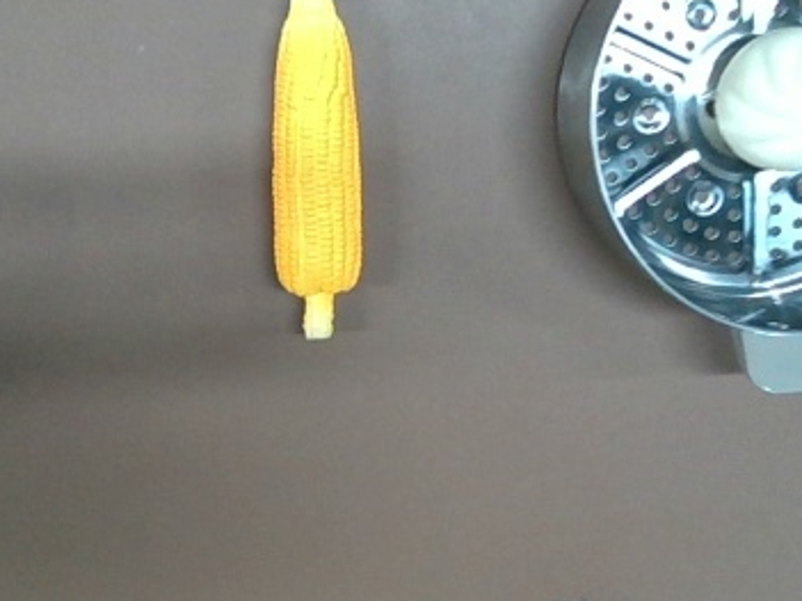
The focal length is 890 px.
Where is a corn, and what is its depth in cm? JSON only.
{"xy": [316, 129], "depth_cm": 48.5}
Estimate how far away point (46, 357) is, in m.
0.558
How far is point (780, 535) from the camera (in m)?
0.590
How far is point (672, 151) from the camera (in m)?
0.526
